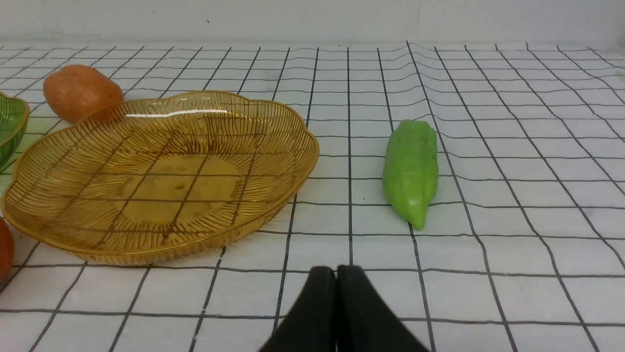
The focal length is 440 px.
Does the cucumber measure wider than 30 mm across?
yes

how far is it the cucumber near (411, 160) to the green plate near (13, 106)
Use millimeters.
roughly 407 mm

From where this photo was taken, how far away is the green plate near (13, 106), in millimeters?
roughly 457 mm

